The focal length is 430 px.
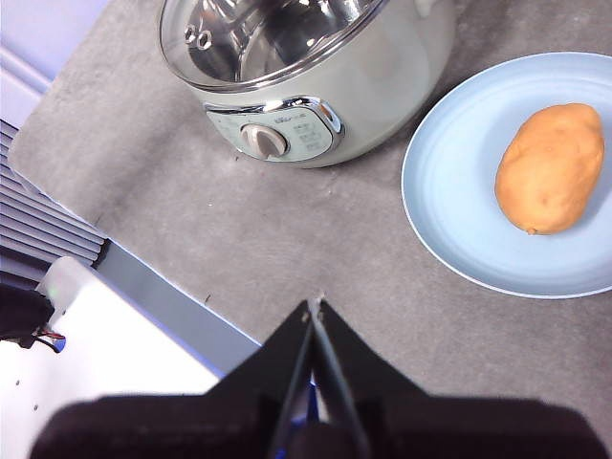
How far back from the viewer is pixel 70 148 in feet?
2.08

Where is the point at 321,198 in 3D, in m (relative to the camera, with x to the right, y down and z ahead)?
(0.008, -0.029, 0.416)

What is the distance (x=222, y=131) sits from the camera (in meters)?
0.38

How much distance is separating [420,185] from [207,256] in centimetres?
22.8

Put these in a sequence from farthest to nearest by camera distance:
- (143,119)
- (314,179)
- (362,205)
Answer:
(143,119) > (314,179) > (362,205)

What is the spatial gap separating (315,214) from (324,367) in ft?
1.03

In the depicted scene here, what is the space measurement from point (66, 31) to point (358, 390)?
147.4 cm

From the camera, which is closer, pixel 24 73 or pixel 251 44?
pixel 251 44

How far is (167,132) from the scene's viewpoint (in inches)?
21.81

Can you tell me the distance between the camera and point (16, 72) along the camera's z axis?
1.20 m

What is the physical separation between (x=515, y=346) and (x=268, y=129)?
243mm

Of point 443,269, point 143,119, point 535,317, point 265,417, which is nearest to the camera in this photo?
point 265,417

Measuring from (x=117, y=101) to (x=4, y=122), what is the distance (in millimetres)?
861

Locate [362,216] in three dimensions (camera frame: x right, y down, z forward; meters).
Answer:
(0.045, -0.010, 0.390)

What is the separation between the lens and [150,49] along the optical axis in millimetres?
644

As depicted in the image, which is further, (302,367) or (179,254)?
(179,254)

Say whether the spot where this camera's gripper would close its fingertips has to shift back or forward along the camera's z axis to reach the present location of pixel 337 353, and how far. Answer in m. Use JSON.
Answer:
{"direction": "back", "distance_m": 0.038}

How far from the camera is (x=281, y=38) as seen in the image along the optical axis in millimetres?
468

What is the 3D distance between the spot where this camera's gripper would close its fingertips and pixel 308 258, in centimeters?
26.4

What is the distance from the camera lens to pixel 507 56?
39.0 centimetres

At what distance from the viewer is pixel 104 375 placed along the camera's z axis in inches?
17.89

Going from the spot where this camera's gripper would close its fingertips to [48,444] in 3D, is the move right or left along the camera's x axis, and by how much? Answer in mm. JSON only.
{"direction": "left", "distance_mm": 32}

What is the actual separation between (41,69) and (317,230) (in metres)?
1.23

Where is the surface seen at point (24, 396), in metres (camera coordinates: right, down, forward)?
(-0.330, 0.193, 0.492)

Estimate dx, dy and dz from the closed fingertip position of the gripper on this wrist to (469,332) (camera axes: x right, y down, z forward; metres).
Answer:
(0.115, 0.051, 0.183)

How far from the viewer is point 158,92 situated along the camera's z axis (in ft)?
1.95

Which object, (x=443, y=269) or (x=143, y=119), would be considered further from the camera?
(x=143, y=119)
